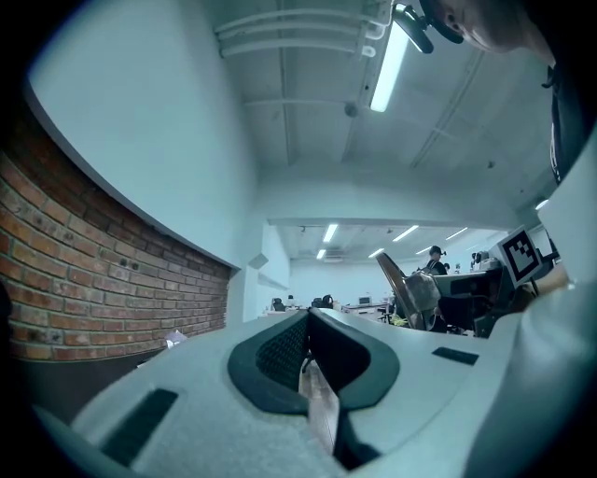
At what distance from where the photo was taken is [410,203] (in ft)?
6.661

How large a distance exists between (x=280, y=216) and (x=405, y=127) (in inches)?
98.11

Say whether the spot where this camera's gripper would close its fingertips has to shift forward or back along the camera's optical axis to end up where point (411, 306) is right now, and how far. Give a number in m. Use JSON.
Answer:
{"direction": "forward", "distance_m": 0.062}

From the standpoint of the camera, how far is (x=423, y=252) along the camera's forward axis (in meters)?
4.845

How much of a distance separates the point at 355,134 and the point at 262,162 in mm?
1598

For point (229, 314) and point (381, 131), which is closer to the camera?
point (229, 314)

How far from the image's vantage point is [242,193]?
1.530m

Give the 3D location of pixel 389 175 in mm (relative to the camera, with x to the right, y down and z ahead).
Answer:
(1614, -1197, 2236)

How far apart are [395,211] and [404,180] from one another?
2.819ft

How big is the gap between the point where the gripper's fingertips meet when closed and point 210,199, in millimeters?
1152

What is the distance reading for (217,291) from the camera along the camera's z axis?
1216 mm

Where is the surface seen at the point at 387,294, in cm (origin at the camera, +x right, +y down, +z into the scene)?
(332.2, 214.4, 480.2)

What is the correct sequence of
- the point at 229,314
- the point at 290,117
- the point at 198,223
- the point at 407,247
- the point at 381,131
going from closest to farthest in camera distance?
1. the point at 198,223
2. the point at 229,314
3. the point at 290,117
4. the point at 381,131
5. the point at 407,247

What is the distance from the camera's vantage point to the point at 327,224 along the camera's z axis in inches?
82.66

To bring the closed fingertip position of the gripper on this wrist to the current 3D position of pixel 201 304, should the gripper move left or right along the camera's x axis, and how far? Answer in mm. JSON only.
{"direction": "left", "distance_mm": 833}

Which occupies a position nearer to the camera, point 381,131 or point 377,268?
point 381,131

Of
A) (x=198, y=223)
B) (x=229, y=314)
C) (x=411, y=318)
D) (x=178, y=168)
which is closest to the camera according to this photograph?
(x=411, y=318)

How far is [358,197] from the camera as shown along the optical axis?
202.8 centimetres

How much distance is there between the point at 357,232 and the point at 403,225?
6.911ft

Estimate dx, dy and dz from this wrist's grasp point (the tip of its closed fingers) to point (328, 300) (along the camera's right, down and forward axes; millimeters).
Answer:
(440, 968, 2134)

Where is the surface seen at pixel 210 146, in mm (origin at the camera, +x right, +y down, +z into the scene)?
(-700, -714, 847)

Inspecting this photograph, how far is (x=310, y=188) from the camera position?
2068 millimetres

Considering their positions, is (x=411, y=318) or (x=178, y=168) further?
(x=178, y=168)

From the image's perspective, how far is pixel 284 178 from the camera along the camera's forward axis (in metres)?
2.125

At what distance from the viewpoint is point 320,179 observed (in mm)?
2131

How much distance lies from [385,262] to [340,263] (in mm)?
5234

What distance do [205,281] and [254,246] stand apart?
67.2 cm
